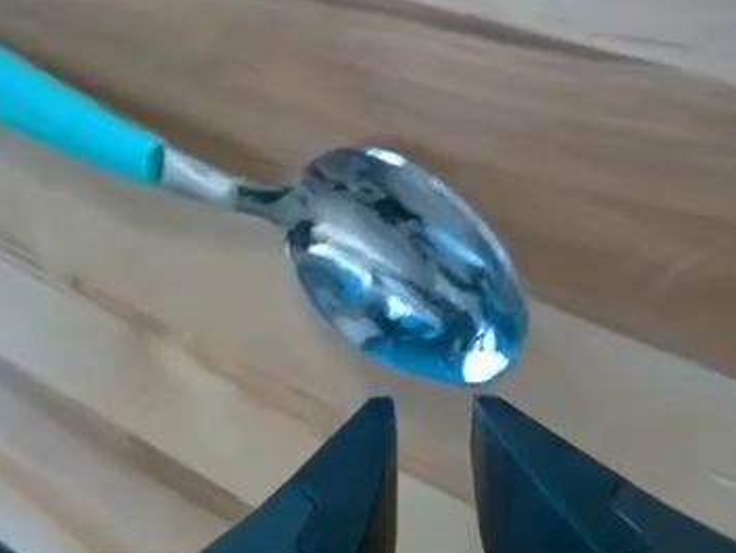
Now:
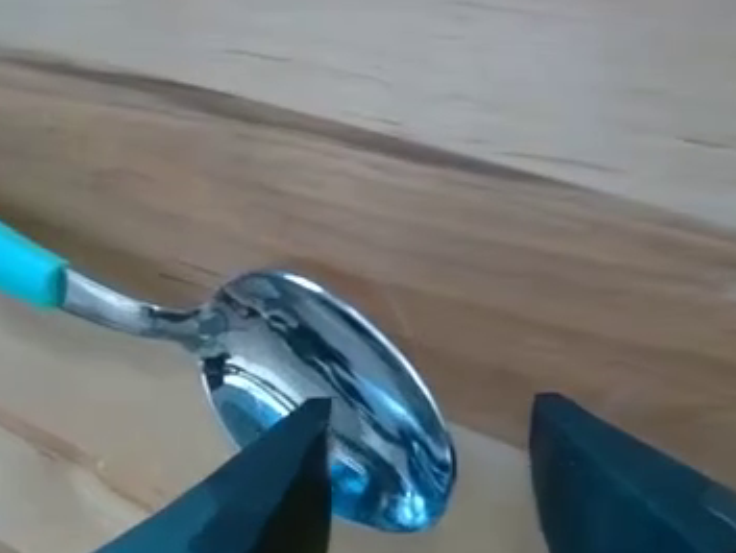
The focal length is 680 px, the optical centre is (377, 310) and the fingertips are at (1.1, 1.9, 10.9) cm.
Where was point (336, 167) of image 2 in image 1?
[422, 48]
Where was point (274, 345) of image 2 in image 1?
[360, 214]
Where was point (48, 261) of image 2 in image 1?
[146, 141]
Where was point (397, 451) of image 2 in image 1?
[470, 298]
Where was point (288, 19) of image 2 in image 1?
out of view
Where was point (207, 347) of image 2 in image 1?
[296, 219]
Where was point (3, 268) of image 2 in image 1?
[108, 144]
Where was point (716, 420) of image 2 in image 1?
out of view
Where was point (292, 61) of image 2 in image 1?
out of view
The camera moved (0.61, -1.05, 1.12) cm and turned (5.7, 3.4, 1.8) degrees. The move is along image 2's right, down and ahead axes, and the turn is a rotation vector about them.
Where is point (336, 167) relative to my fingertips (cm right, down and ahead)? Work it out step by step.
Same point in image 1: (422, 48)
Lens distortion: small
Without the rotation = (422, 48) rotated by (-5.7, -3.4, -1.8) degrees = (374, 123)
Parallax in y = 123 - 167 = -44 px
Pixels from centre = 123 - 310 = -187 px
Depth = (focal length * move down - pixels from centre * move ahead) / parallax = (680 * (-1.05) - (-187) * 1.12) / (-44) = (-714 - (-209.44)) / (-44) = -504.56 / (-44) = 11.5 cm
Right of the camera = (x - centre x) * depth / focal length = (336 - 377) * 11.5 / 680 = -0.7 cm
Down from the camera = (y - centre y) * depth / focal length = (167 - 310) * 11.5 / 680 = -2.4 cm
From the fingertips = (right, down, depth) - fingertips = (-0.7, -2.4, 11.5) - (1.1, 1.9, 10.9) = (-1.8, -4.3, 0.6) cm
If I closed now, would that point be between the fingertips? no
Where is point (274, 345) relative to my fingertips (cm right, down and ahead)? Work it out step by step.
Same point in image 1: (360, 214)
Lens distortion: small
Without the rotation = (360, 214) rotated by (-5.7, -3.4, -1.8) degrees = (318, 283)
Parallax in y = 283 - 345 = -62 px
Pixels from centre = 283 - 310 = -27 px
Depth = (focal length * move down - pixels from centre * move ahead) / parallax = (680 * (-1.05) - (-27) * 1.12) / (-62) = (-714 - (-30.24)) / (-62) = -683.76 / (-62) = 11.0 cm
Right of the camera = (x - centre x) * depth / focal length = (274 - 377) * 11.0 / 680 = -1.7 cm
Down from the camera = (y - centre y) * depth / focal length = (345 - 310) * 11.0 / 680 = 0.6 cm
From the fingertips = (right, down, depth) - fingertips = (-1.7, 0.6, 11.0) - (1.1, 1.9, 10.9) = (-2.8, -1.3, 0.1) cm
If I closed now, would that point be between the fingertips? maybe
